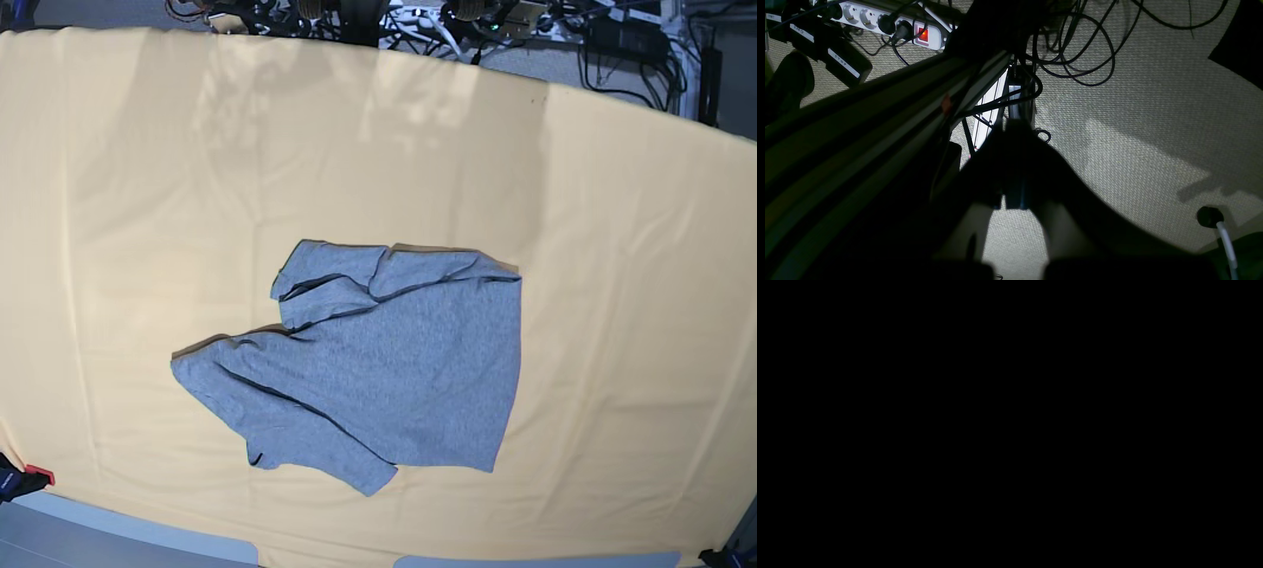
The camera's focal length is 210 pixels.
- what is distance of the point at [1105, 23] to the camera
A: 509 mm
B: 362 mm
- B: 362 mm
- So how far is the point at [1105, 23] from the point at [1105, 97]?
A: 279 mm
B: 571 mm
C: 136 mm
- C: 136 mm
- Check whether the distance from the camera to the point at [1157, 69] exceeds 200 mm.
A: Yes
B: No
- A: Yes
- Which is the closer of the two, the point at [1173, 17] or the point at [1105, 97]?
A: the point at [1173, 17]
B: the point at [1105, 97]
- A: the point at [1173, 17]
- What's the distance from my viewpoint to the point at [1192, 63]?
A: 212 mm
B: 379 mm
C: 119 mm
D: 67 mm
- B: 379 mm
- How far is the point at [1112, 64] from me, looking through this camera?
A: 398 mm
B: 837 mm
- A: 398 mm
